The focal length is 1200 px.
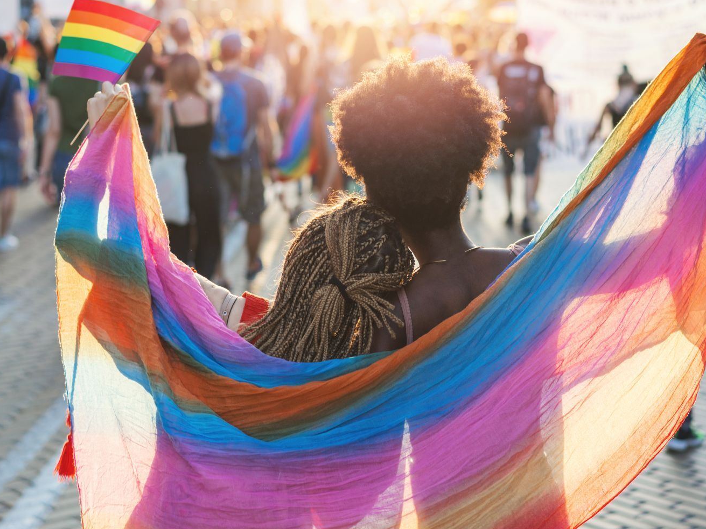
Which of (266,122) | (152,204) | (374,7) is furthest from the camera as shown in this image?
(374,7)

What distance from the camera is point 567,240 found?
2830mm

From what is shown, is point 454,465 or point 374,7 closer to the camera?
point 454,465

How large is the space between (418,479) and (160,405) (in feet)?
2.09

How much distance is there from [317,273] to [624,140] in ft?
2.82

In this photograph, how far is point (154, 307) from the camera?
2931 millimetres

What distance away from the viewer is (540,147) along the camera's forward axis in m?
13.0

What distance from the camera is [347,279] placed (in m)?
2.64

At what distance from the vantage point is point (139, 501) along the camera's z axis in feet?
9.36

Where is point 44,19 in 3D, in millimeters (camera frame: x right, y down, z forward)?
(-4323, -3446, 16828)

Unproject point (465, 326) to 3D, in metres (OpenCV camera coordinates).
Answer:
(0.25, 0.14, 2.71)

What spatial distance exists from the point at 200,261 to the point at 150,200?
5.47 metres

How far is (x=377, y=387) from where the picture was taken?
2.70m

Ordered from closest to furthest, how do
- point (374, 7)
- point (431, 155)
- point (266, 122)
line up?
point (431, 155) < point (266, 122) < point (374, 7)

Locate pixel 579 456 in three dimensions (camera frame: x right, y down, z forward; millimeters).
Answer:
(522, 442, 2786)

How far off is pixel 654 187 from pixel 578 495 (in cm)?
76

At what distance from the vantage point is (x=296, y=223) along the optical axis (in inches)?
511

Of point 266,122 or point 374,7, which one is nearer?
point 266,122

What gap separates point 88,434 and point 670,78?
166 cm

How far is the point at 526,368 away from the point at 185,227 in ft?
18.0

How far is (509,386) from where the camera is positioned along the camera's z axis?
9.01ft

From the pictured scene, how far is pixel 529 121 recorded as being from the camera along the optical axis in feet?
41.4
